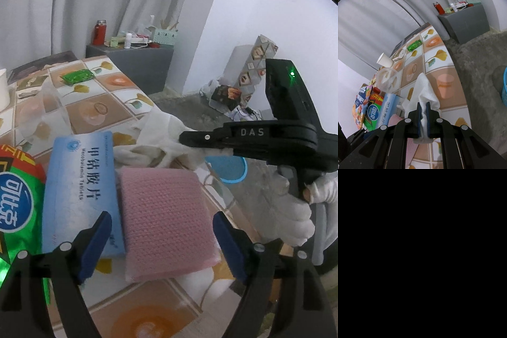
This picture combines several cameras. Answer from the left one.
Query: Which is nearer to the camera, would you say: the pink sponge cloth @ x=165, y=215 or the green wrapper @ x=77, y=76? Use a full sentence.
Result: The pink sponge cloth @ x=165, y=215 and the green wrapper @ x=77, y=76 differ in depth, and the closer of them is the pink sponge cloth.
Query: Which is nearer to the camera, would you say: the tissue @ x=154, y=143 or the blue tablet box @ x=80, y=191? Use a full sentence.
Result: The tissue @ x=154, y=143 and the blue tablet box @ x=80, y=191 differ in depth, and the closer of them is the blue tablet box.
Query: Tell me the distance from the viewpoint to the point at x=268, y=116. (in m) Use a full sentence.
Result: The point at x=268, y=116 appears at a camera distance of 1.298m.
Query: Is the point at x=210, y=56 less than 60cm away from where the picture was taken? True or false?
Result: false
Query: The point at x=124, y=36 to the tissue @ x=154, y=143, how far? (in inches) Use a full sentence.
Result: The straight-line distance between the point at x=124, y=36 and the tissue @ x=154, y=143 is 41.9in.
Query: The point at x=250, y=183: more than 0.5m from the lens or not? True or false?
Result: true
